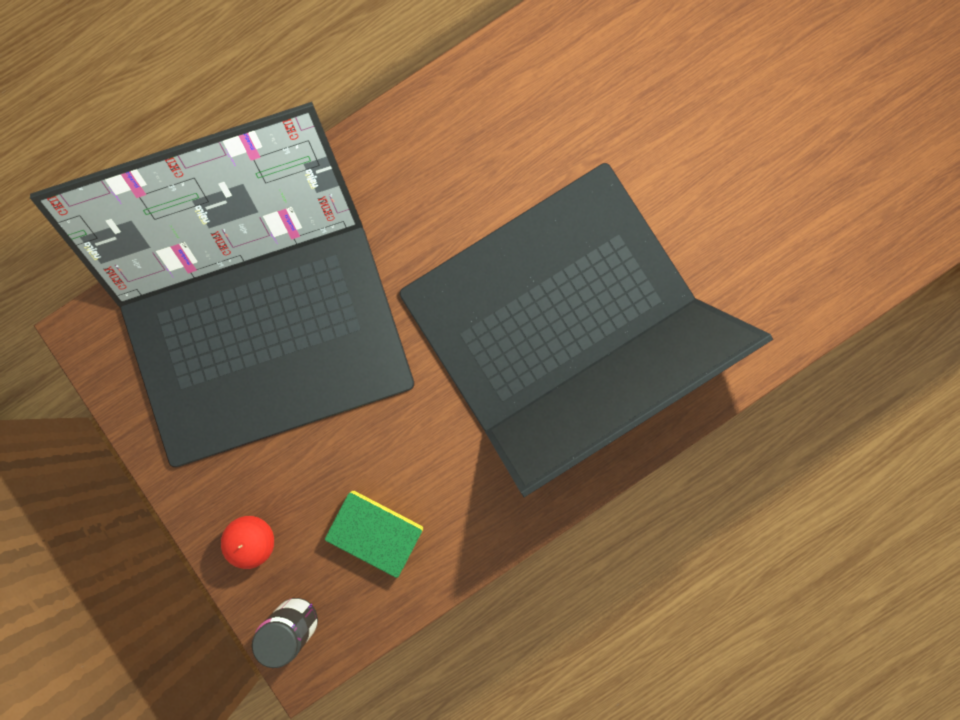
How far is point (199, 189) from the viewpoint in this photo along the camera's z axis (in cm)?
116.3

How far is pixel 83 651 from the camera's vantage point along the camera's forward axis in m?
1.43

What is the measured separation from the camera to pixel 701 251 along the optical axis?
1300mm

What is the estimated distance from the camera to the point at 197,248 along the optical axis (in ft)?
4.07

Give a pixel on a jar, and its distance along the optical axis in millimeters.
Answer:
(284, 633), 1133 millimeters

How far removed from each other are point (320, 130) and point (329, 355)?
12.28 inches

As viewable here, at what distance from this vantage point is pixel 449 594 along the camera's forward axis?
4.192ft

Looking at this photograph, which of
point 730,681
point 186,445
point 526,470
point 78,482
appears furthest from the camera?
point 730,681

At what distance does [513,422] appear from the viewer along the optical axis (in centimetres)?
125.1

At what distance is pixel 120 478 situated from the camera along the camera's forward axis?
1961 mm

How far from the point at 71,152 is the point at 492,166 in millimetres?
1186

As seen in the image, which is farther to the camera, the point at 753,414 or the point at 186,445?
the point at 753,414

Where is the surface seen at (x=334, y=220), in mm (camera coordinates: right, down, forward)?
(-200, -192, 1266)

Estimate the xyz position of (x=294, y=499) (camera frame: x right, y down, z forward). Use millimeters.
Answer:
(-259, 195, 1284)

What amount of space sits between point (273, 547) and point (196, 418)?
0.21 m

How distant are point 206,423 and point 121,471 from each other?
32.58 inches

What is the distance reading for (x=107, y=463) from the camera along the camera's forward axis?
1947 mm

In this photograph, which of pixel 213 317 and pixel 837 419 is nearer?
pixel 213 317
